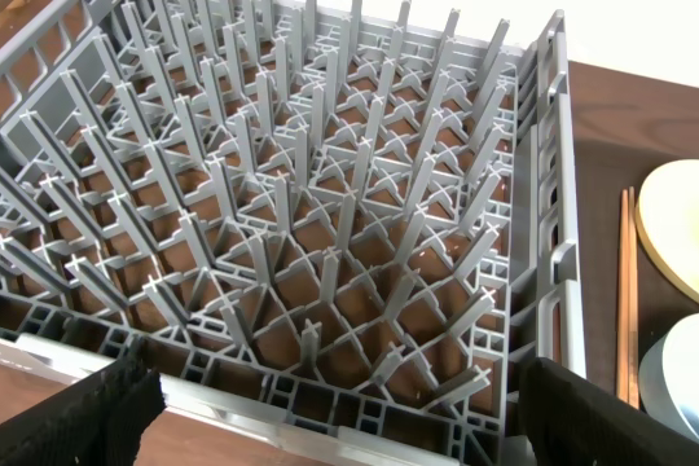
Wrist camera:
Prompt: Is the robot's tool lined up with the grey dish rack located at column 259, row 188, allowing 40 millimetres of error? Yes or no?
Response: no

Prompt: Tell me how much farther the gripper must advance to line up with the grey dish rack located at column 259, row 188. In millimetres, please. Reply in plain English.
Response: 307 millimetres ahead.

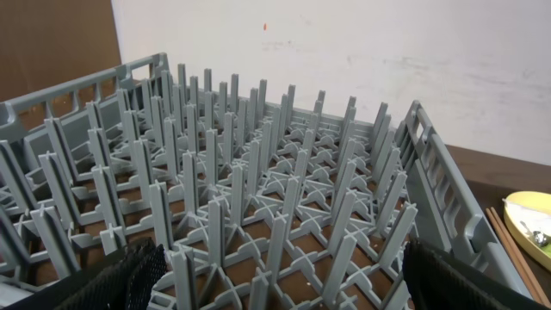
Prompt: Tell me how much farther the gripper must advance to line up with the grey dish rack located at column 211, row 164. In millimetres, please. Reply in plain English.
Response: 244 millimetres ahead.

